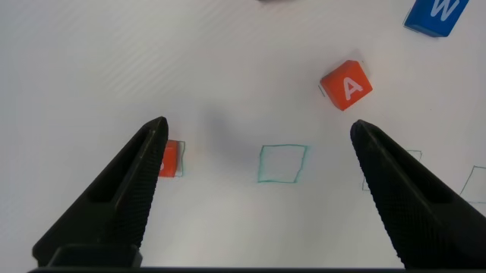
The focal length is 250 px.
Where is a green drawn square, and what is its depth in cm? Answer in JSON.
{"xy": [301, 149], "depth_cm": 23.1}
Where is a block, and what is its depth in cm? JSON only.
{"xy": [434, 14], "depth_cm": 18.3}
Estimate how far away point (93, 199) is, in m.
0.078
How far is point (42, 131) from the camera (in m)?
0.204
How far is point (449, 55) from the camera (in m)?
0.211
